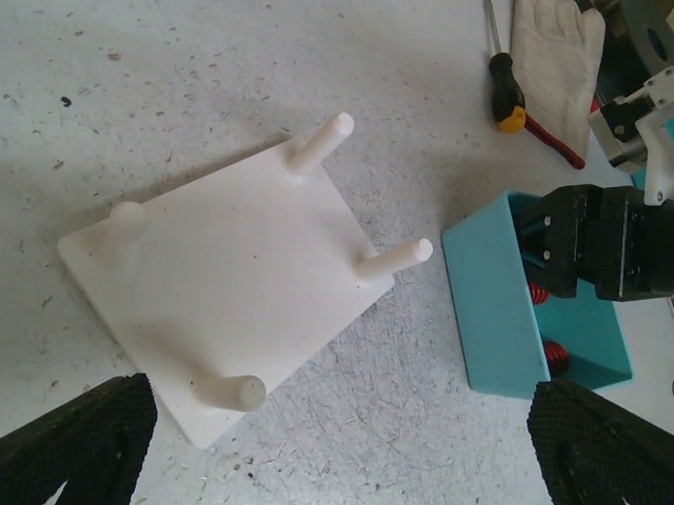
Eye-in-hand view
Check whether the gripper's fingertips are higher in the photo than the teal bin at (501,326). No
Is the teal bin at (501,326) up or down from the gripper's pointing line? down
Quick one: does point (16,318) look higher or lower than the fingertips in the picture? Higher
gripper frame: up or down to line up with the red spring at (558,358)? down
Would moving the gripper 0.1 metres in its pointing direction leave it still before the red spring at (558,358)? Yes
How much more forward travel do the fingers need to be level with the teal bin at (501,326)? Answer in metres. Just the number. 0.162
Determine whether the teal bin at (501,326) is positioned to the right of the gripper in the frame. Yes
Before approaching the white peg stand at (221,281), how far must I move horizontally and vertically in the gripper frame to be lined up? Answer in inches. 2.7 left; 1.4 down
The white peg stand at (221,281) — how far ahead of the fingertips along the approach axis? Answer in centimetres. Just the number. 12.0
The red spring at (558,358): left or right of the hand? right
